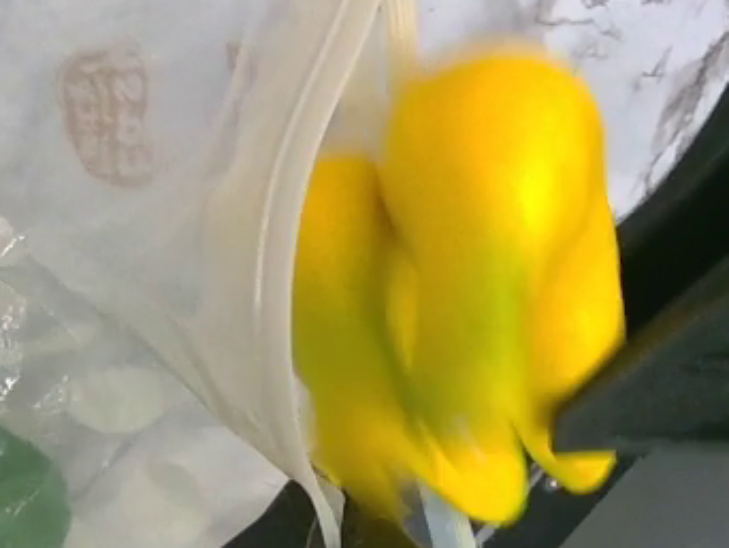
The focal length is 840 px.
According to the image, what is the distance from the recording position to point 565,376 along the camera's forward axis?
0.615 feet

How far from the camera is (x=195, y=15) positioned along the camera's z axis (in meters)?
0.291

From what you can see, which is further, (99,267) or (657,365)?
(99,267)

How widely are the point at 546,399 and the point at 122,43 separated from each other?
0.591 feet

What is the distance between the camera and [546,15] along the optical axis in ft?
1.277

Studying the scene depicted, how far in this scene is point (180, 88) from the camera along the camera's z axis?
0.291 meters

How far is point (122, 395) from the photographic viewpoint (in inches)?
11.67

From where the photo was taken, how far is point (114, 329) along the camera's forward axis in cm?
29.0

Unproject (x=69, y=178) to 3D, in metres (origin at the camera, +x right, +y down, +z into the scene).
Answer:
(-0.095, -0.030, 0.273)

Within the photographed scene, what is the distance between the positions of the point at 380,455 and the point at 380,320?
0.117 ft

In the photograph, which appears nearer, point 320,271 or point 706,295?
point 320,271

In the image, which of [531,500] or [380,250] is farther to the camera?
[531,500]

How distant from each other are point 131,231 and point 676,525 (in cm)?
43.8

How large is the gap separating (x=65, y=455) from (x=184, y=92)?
0.432ft

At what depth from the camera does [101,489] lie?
298mm

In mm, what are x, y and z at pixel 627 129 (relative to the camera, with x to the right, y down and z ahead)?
(136, -74, 440)

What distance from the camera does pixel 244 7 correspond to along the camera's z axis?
0.982 ft
